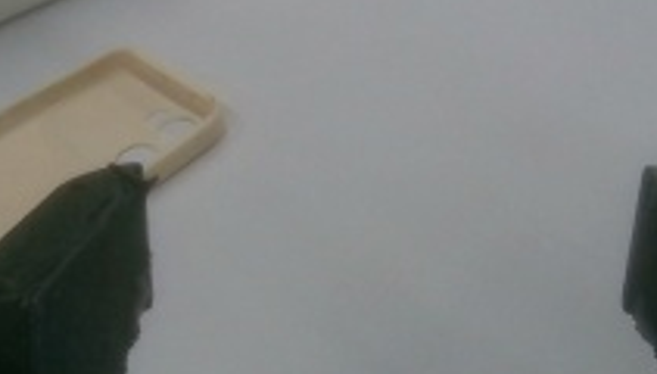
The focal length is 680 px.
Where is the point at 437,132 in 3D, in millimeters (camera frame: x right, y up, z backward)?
(44, 22, -273)

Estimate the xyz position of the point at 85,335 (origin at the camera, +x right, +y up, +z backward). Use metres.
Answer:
(-0.027, -0.017, -0.076)

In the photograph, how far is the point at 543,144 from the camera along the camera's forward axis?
264 mm

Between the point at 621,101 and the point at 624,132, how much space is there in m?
0.02

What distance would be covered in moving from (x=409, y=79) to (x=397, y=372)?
0.459 feet

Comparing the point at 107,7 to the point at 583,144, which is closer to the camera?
the point at 583,144

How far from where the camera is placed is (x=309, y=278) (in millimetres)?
230

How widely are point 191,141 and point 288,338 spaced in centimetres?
9.5

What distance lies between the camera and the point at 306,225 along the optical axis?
0.804 ft

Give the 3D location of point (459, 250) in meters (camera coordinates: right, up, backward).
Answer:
(0.045, -0.022, -0.233)

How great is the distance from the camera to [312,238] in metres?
0.24

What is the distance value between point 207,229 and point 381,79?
106mm

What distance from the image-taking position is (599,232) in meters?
0.23

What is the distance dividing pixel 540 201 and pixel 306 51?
13.3cm

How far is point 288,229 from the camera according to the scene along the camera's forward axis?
24.5 cm

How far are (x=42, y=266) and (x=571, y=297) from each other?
18.3cm

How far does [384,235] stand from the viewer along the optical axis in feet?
0.79

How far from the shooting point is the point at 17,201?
0.859 feet

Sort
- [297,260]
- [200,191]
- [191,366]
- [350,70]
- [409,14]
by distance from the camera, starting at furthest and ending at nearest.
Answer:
[409,14] → [350,70] → [200,191] → [297,260] → [191,366]

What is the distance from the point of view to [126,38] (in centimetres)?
33.5

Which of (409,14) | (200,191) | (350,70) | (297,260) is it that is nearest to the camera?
(297,260)

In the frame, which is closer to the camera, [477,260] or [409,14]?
[477,260]
